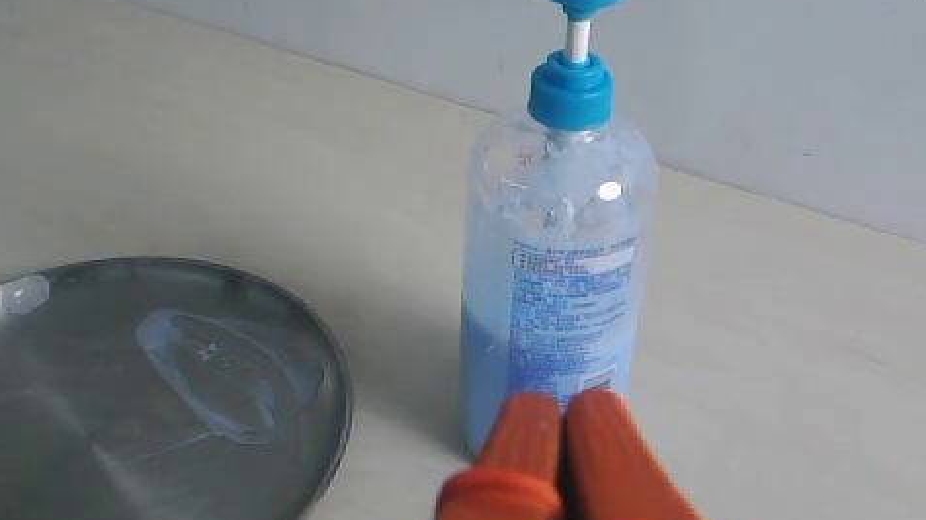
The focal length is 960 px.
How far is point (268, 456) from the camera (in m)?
0.490
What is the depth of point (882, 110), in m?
0.652
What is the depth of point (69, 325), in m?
0.558
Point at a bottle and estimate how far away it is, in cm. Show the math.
Location: (563, 176)
Endpoints: (467, 200), (652, 205)
Span in the image = √((652 − 467)² + (205 − 200)²) = 185 px
True span ≈ 8.1 cm
Depth = focal length × true span ÷ span in the image = 960 × 8.1 ÷ 185 = 42.0 cm
